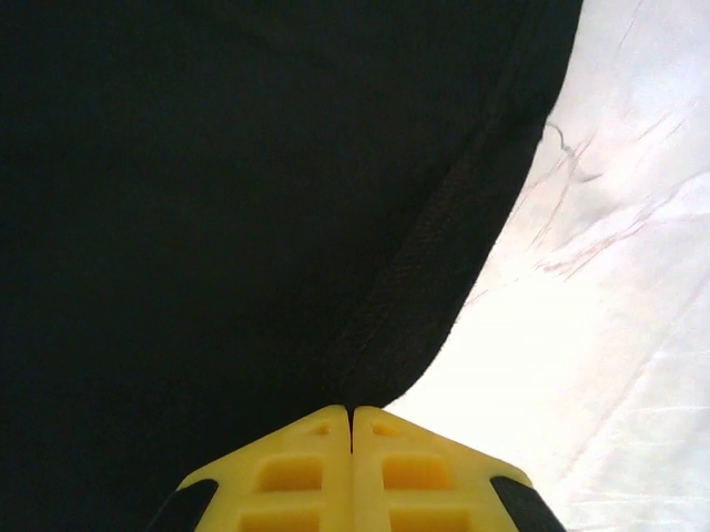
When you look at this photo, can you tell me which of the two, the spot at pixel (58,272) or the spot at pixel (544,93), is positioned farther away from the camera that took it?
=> spot at pixel (544,93)
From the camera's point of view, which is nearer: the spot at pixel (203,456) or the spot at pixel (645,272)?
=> spot at pixel (203,456)
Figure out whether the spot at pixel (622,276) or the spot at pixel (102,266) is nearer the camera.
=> spot at pixel (102,266)
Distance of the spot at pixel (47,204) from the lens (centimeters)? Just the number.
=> 12.2
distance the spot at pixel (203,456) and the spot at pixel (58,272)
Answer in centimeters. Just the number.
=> 6.6
